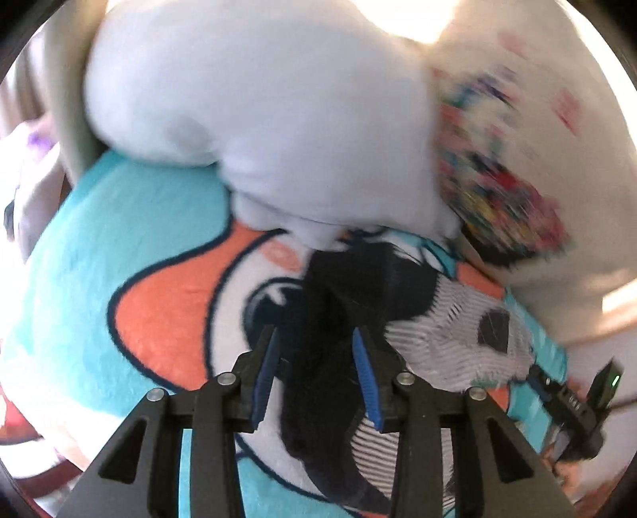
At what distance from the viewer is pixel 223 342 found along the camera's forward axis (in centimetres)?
16.6

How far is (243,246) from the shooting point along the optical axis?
201 millimetres

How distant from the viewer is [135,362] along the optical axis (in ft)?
0.434

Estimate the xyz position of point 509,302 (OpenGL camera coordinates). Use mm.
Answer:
(344, -62, -335)

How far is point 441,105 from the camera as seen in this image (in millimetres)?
150

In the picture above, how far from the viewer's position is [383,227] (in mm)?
265

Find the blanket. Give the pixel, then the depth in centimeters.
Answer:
(119,239), 15.5 centimeters

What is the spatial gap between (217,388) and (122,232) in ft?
0.566

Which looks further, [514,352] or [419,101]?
[514,352]

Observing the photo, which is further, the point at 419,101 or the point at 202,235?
the point at 202,235

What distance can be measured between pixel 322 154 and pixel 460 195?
0.146m

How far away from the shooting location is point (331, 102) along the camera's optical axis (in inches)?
4.75

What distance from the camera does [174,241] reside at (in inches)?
6.94

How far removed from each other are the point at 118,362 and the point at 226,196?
172mm

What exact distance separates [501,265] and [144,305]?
378mm

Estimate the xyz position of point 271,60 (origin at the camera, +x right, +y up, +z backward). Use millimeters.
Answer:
(-25, 116, -99)

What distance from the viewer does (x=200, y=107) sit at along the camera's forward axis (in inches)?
4.67

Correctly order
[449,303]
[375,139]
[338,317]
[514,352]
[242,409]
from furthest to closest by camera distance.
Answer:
[514,352] > [449,303] > [338,317] > [375,139] > [242,409]
